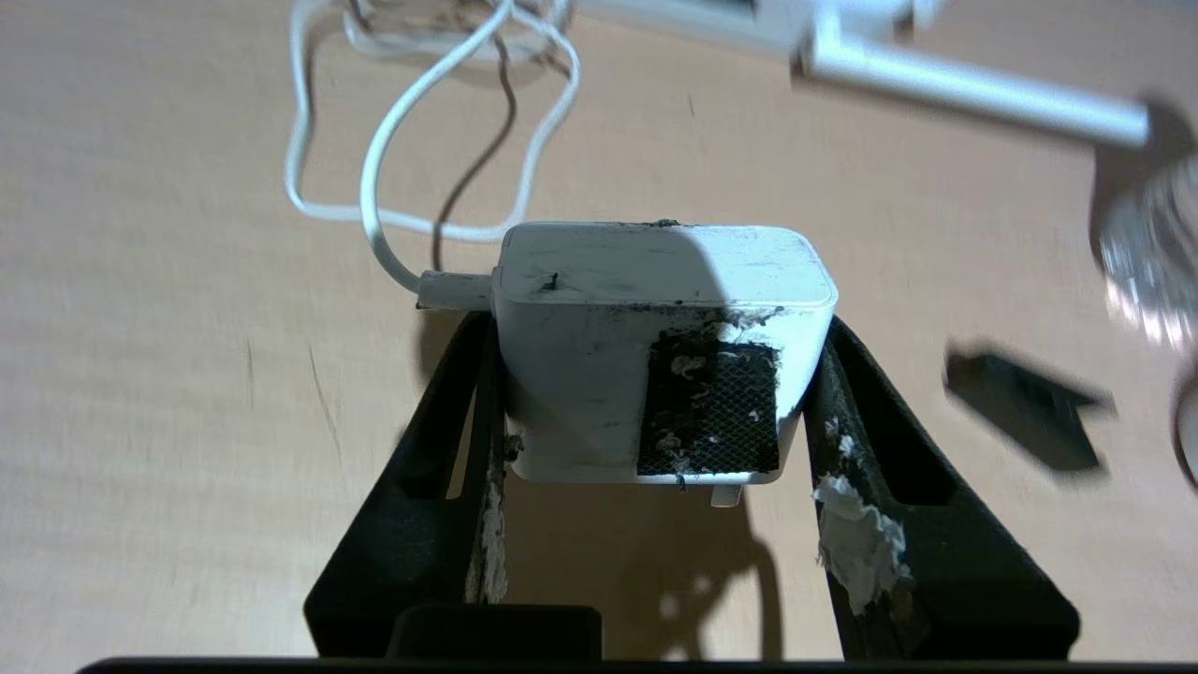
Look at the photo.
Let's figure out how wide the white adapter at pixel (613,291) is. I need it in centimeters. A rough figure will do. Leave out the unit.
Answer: 5
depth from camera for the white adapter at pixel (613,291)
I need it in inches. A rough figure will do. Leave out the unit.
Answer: 4
